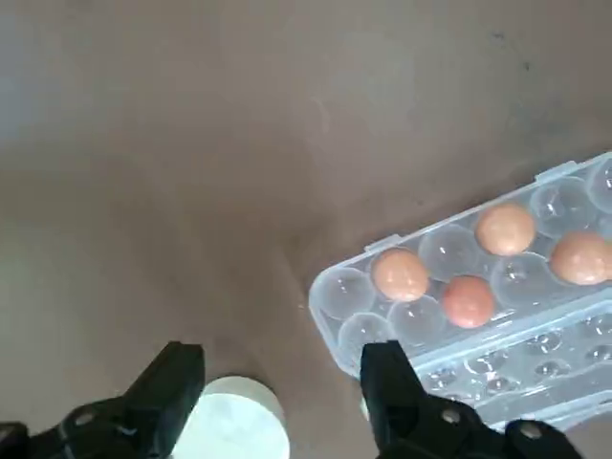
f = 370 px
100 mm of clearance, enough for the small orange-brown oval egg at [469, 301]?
yes
